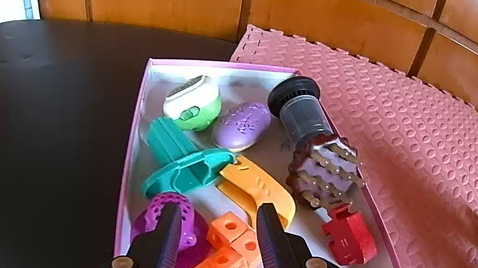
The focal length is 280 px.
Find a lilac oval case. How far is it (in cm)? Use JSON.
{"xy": [241, 125], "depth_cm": 24.8}
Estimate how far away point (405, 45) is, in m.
0.47
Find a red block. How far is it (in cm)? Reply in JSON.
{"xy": [351, 238], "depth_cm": 17.3}
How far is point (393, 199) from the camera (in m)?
0.25
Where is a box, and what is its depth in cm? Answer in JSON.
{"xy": [135, 137], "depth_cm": 23.1}
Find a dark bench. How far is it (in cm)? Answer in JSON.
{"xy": [3, 114], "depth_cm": 31.5}
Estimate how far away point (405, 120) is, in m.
0.36
